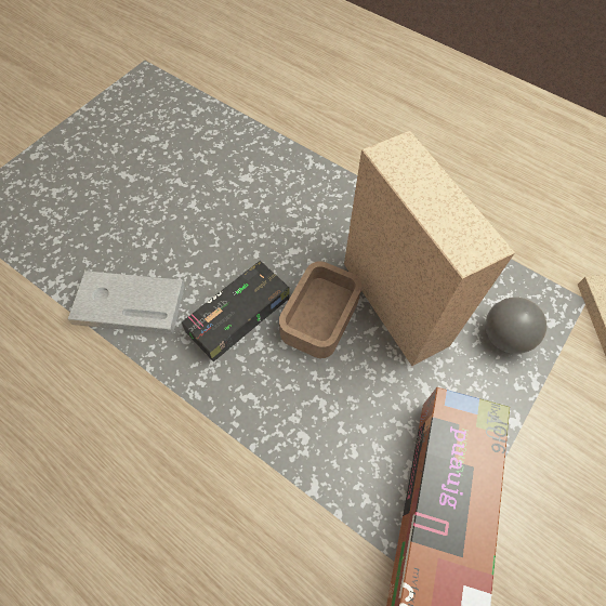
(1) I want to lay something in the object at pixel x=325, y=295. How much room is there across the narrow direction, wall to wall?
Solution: 4.1 cm
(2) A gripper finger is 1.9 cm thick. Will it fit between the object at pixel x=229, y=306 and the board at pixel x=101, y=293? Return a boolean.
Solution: false
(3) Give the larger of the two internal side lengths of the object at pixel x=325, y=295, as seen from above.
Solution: 6.6 cm
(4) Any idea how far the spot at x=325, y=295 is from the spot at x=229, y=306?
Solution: 8.7 cm
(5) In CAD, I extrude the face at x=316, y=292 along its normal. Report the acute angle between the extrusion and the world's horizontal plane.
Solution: 90°
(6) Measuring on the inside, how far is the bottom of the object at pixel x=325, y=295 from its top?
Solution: 2.0 cm
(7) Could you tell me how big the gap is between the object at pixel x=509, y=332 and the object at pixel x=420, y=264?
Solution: 2.7 cm
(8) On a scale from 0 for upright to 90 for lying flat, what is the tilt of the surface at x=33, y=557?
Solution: 90°
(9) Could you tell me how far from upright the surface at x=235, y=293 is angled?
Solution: 90°
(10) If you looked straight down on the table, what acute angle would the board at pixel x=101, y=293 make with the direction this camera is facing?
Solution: 85°
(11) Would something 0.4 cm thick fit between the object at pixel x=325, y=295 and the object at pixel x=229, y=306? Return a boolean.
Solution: true
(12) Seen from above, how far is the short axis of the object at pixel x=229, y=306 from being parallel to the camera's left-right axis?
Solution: 45°
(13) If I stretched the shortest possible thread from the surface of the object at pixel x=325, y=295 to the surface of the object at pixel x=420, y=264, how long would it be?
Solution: 0.5 cm
